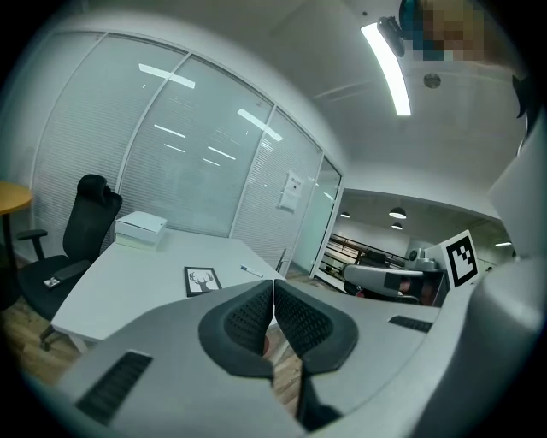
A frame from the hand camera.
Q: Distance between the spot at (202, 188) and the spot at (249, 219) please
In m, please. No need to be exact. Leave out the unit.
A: 0.6
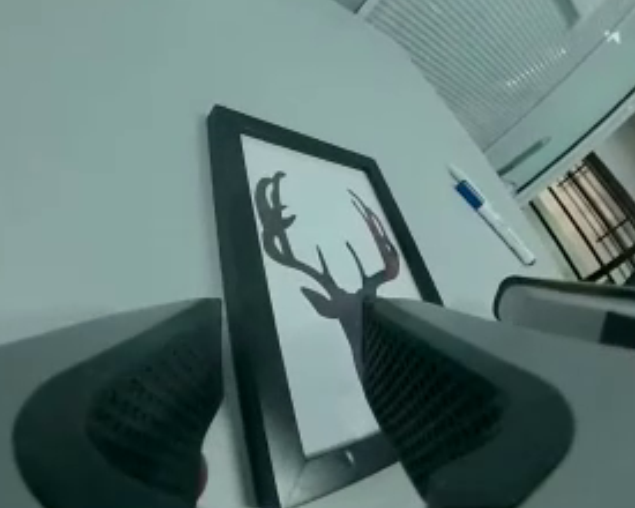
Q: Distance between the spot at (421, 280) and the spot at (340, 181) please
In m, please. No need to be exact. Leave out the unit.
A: 0.1
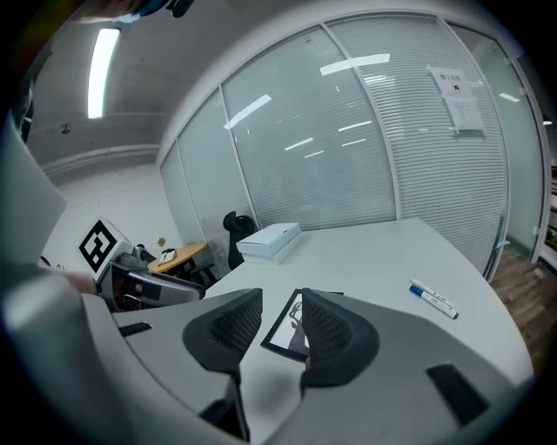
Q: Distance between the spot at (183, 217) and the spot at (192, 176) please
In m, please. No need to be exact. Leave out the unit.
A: 0.9
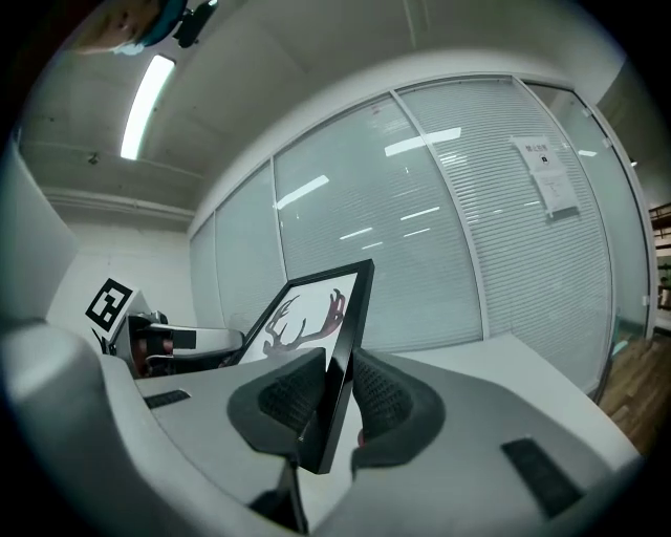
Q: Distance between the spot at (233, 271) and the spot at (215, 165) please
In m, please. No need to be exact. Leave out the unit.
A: 2.0
